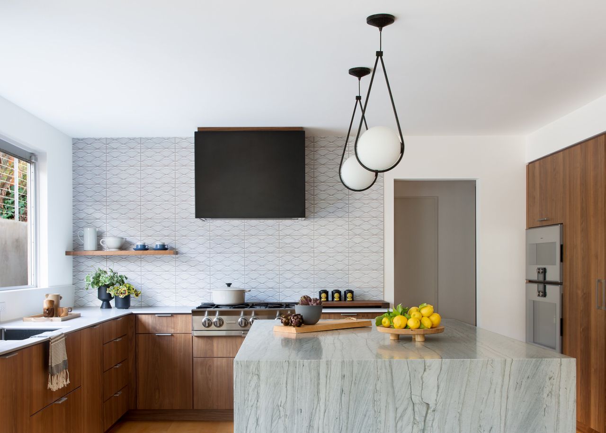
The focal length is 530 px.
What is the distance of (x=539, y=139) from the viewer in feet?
16.0

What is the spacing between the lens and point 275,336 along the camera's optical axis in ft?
9.37

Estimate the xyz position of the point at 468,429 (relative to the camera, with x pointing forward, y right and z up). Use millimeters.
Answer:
(2230, 697, -898)

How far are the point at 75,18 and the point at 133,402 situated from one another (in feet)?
10.7

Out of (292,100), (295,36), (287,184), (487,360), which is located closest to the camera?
(487,360)

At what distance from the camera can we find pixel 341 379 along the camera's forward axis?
2.24m

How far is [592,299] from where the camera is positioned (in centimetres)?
397

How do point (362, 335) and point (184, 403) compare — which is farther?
point (184, 403)

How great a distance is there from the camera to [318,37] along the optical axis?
2818 millimetres

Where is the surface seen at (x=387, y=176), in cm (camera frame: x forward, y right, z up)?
(520, 83, 39)

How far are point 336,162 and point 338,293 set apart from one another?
1272 mm

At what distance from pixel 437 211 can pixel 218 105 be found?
3521 millimetres

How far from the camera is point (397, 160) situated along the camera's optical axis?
2441 mm

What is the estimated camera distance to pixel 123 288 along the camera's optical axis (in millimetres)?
4766

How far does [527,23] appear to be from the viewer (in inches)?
104

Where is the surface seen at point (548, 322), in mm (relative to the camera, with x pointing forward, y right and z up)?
(4656, 2154, -935)

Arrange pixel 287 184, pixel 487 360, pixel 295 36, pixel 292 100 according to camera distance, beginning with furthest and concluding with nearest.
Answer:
pixel 287 184 → pixel 292 100 → pixel 295 36 → pixel 487 360

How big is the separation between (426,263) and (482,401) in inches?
176

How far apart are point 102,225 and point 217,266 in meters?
1.20

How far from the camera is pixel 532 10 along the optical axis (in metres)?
2.49

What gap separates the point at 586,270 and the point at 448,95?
5.65 feet

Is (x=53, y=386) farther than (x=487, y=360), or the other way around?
(x=53, y=386)

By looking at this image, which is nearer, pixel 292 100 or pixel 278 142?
pixel 292 100
